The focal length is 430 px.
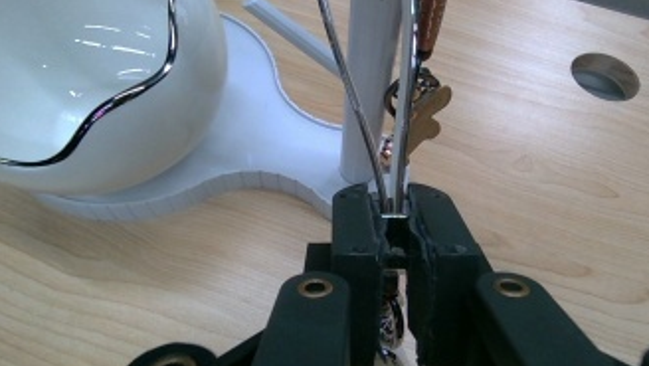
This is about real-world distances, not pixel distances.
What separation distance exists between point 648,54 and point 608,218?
16.4 centimetres

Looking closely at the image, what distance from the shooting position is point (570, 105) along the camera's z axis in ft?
0.938

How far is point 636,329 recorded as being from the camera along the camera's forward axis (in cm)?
20.4

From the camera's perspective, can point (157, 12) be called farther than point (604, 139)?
No

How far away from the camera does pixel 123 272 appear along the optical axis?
0.733ft

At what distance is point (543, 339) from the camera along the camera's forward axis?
0.189 ft

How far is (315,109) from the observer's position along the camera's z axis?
0.283 meters

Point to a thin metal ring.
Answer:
(394, 93)

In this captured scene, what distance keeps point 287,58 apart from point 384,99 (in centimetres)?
14.3

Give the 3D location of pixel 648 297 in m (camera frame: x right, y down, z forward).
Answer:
(0.171, 0.061, 0.212)

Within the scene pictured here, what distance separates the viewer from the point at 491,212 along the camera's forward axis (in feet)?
0.788

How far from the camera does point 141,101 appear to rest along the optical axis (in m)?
0.171

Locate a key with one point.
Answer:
[424,121]

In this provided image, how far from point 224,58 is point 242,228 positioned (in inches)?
3.47

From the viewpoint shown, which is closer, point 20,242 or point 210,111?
point 210,111

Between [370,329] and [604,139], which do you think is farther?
[604,139]

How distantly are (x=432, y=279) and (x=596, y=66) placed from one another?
1.049ft

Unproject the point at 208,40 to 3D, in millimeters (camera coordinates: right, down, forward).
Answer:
(-50, -62, 194)

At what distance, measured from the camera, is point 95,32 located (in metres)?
0.240
